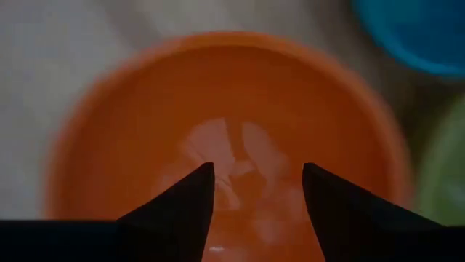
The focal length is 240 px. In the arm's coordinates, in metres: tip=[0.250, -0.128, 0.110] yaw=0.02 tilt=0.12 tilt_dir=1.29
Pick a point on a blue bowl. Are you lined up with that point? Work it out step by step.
Blue bowl: pixel (415, 28)
Going straight down, the gripper lands at: (241, 121)
Gap right in the image ~ 0.123 m
Gap up in the image ~ 0.076 m
Image right, in the arm's axes = (cos(yaw), sin(yaw)) = (cos(0.02), sin(0.02)) = (1.000, 0.020)
Image up, in the arm's axes = (-sin(yaw), cos(yaw)) = (-0.020, 1.000)
Move = gap right * image right + gap up * image up = 0.123 * (1.000, 0.020) + 0.076 * (-0.020, 1.000) = (0.121, 0.078) m
New position = tip + move = (0.250, -0.128) + (0.121, 0.078) = (0.371, -0.050) m
Distance to move = sqrt(0.121**2 + 0.078**2) = 0.144 m
Lined up (within 0.02 m)? 0.144 >= 0.02, so no
